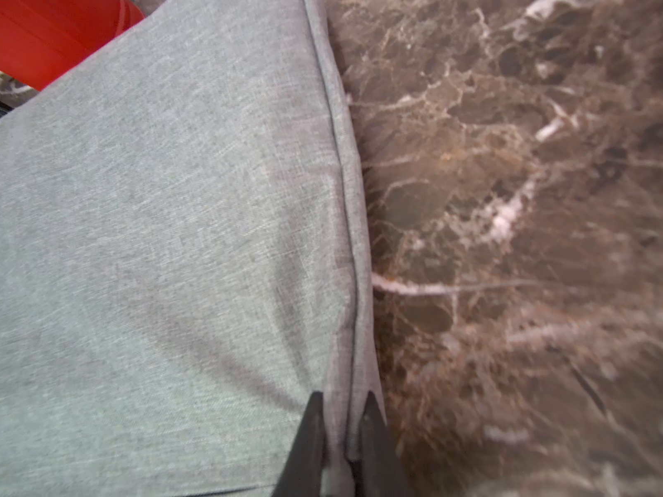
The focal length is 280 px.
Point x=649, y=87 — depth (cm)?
10.5 centimeters
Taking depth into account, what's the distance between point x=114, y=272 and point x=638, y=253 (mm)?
226 millimeters
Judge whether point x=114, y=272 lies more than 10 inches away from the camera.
No
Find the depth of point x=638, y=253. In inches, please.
3.9 inches
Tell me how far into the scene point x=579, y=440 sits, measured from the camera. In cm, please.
9.8 centimeters
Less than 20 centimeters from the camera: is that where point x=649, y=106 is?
Yes
